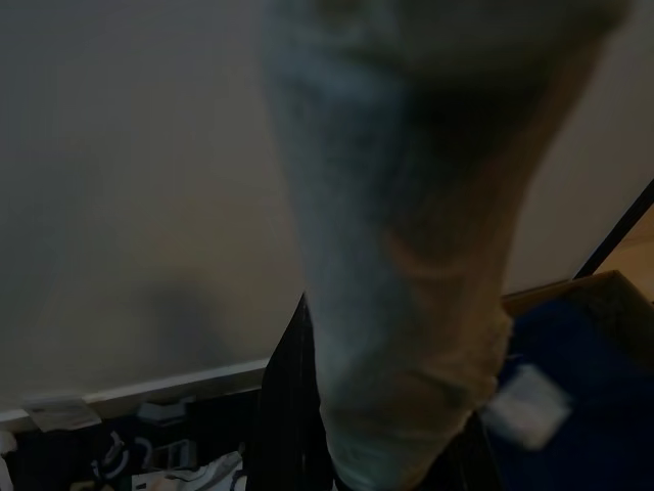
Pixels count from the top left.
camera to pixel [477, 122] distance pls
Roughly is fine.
0.05 metres.
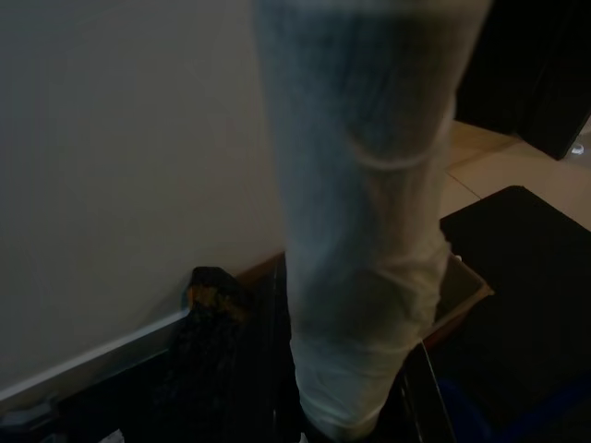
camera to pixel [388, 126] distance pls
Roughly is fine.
0.07 metres.
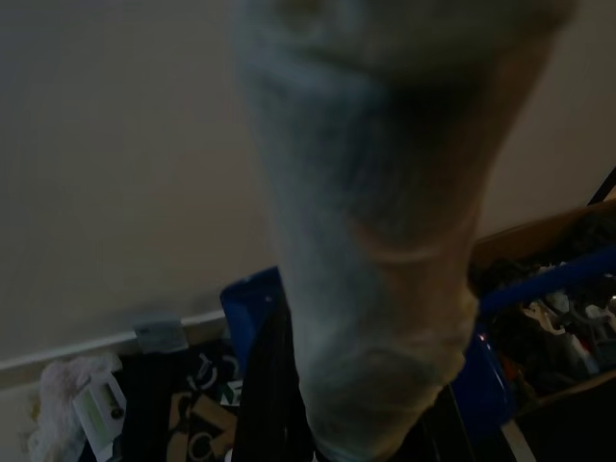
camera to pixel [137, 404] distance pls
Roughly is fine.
0.68 metres.
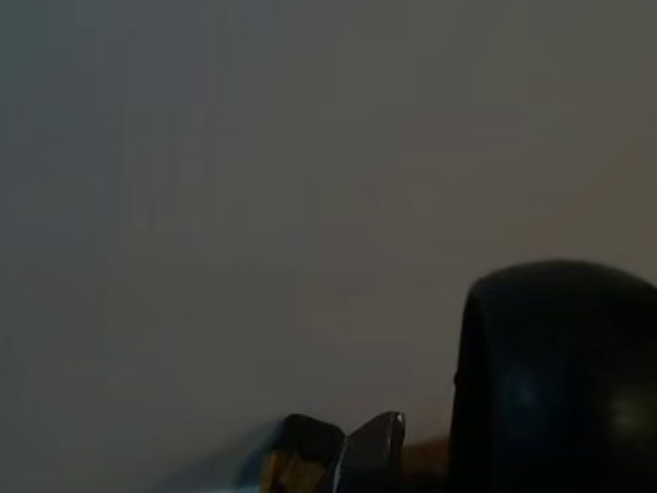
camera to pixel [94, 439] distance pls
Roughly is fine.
0.56 metres.
